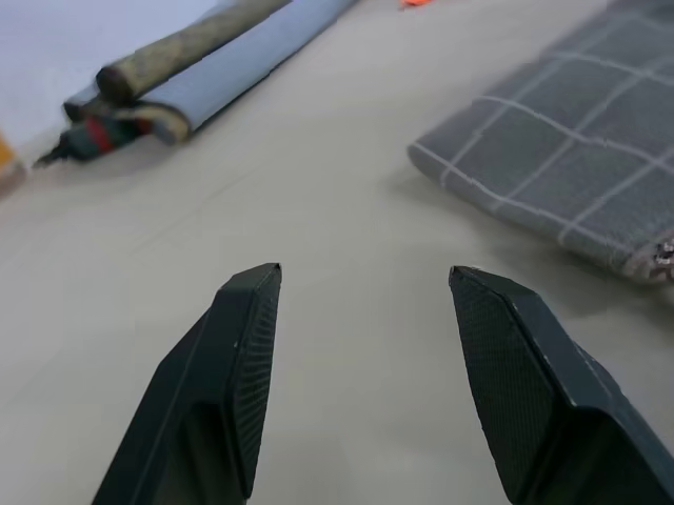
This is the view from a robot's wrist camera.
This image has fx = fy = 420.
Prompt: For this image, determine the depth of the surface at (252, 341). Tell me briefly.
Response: Its depth is about 7.1 cm.

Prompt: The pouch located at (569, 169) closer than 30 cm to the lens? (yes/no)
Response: yes

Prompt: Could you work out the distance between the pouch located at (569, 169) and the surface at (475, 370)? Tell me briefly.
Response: ~10.6 cm

